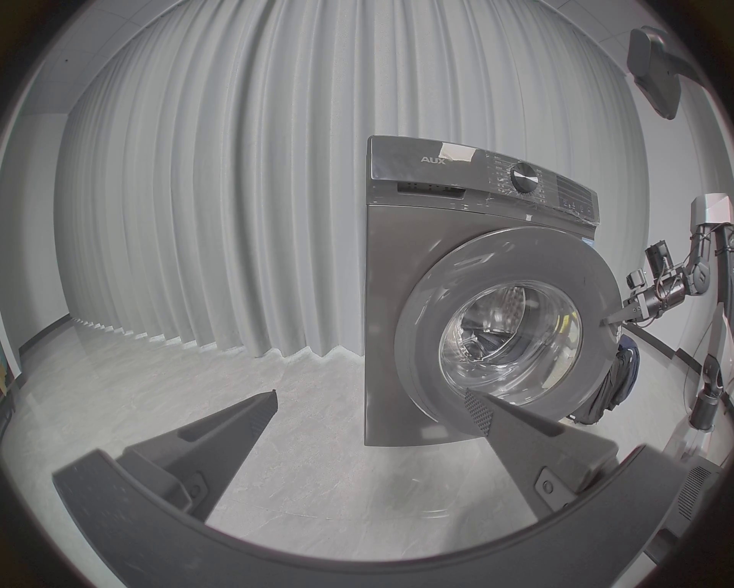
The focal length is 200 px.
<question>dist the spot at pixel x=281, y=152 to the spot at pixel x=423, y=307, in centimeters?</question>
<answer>My estimate is 88.2 cm.</answer>
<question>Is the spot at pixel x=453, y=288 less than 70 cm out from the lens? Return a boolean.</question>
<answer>True</answer>
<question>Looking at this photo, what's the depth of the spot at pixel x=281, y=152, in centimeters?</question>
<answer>The depth is 72.2 cm.</answer>
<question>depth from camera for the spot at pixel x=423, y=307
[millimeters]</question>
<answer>The camera is 356 mm from the spot at pixel x=423, y=307.</answer>
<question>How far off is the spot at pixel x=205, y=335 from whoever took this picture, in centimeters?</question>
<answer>Its depth is about 98.7 cm.</answer>
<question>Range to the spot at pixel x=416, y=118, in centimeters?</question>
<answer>About 68.0 cm from the camera.</answer>
